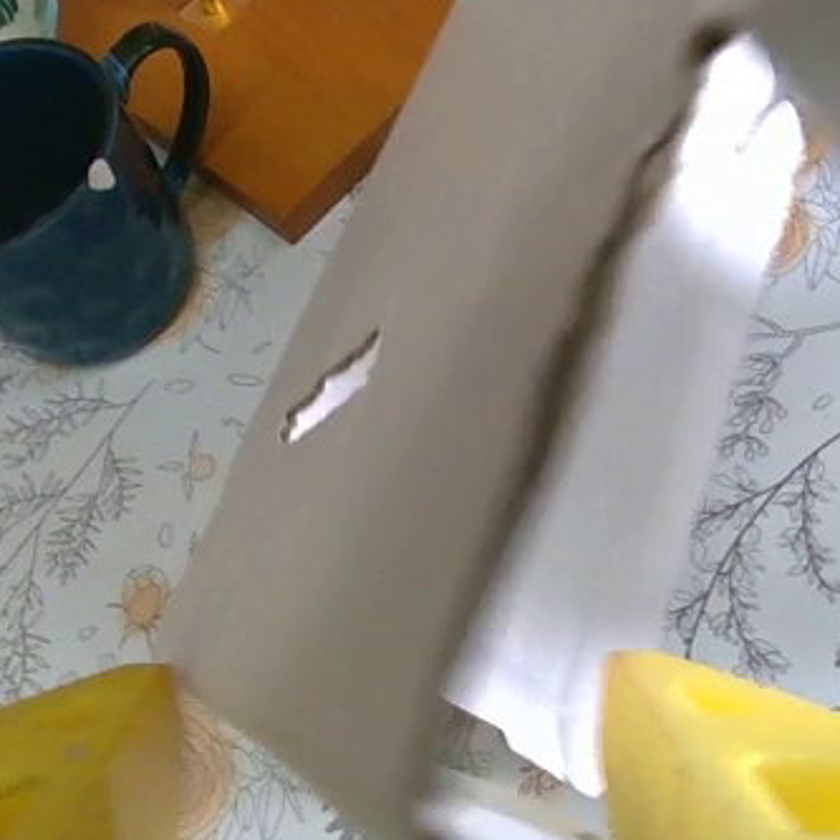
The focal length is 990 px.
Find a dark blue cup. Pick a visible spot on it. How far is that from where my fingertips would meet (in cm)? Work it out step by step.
Where the fingertips would meet: at (393, 706), depth ≈ 9.4 cm
Dark blue cup: at (8, 175), depth ≈ 35.4 cm
Ahead = object depth − fingertip depth = 35.4 − 9.4 = 26.0 cm
Right of the fingertips ≈ -13.4 cm
Down from the fingertips ≈ -9.6 cm
Distance = √(ahead² + right² + down²) = √(26.0² + (-13.4)² + (-9.6)²) = 30.8 cm
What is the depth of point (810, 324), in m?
0.320
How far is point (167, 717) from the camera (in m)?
0.082
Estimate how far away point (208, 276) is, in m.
0.378
